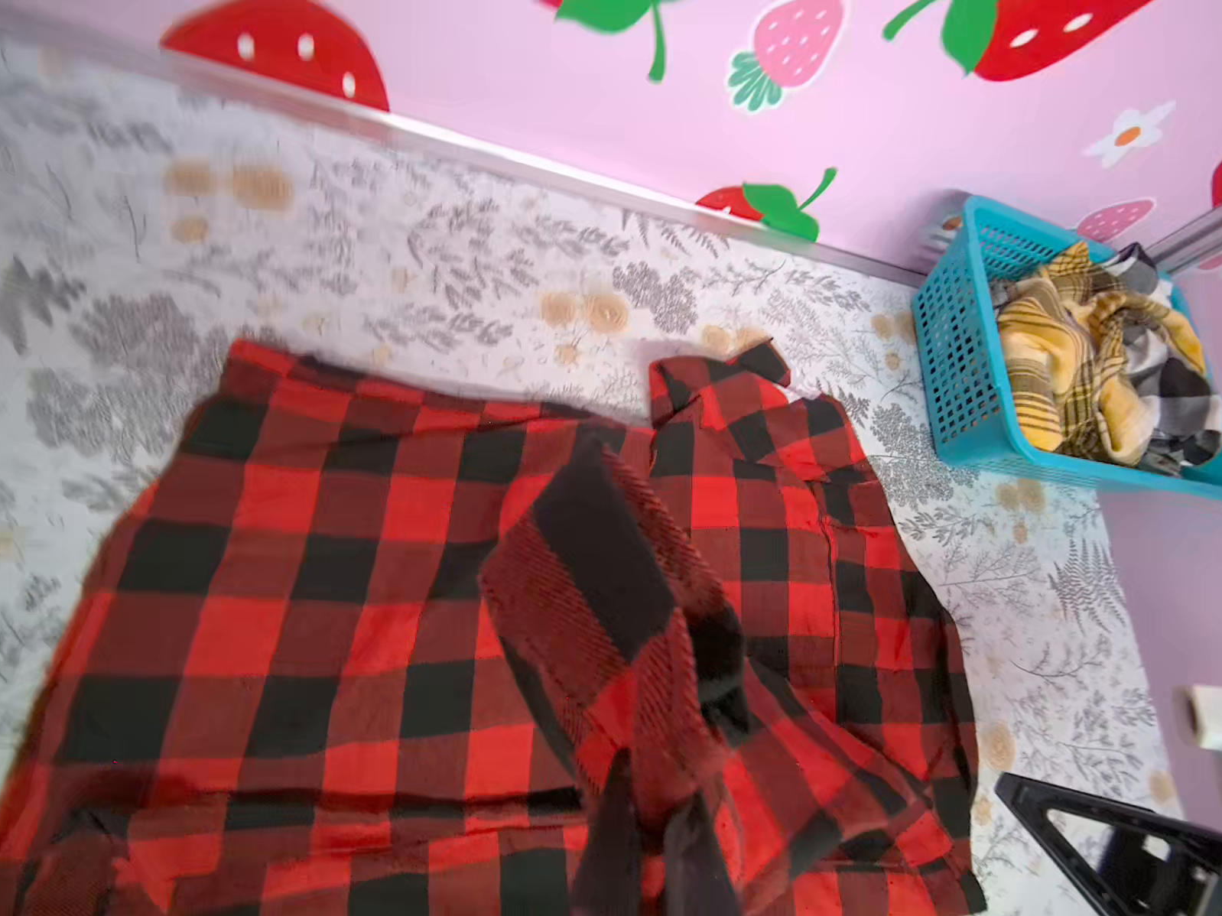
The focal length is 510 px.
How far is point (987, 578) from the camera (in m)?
0.51
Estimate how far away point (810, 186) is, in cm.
50.6
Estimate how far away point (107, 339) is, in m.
0.32
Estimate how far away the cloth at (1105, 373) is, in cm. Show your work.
Physical size ~ 21.8 cm
Edge pixels: (1061, 254), (1140, 466)
Size in the image = sqrt((1140 - 1061)**2 + (466 - 254)**2) = 226 px
Depth = focal length * physical size / size in the image = 510 * 21.8 / 226 = 49.2 cm
